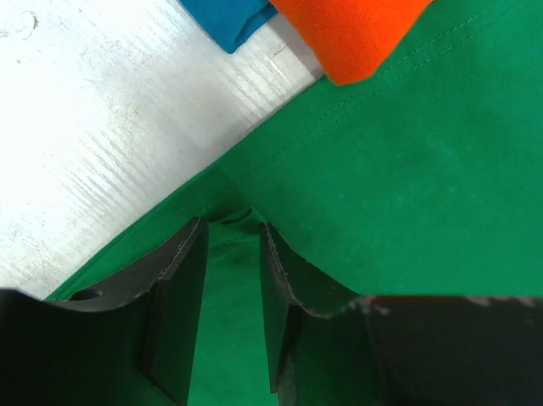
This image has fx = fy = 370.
The orange cloth at (352,9) sits 0.109 m from the camera.
The left-right offset of the orange cloth at (352,9) with respect to the end effector is 0.037 m to the right.
Laterally, the green cloth at (399,179) lies away from the gripper tips by 0.077 m to the right.
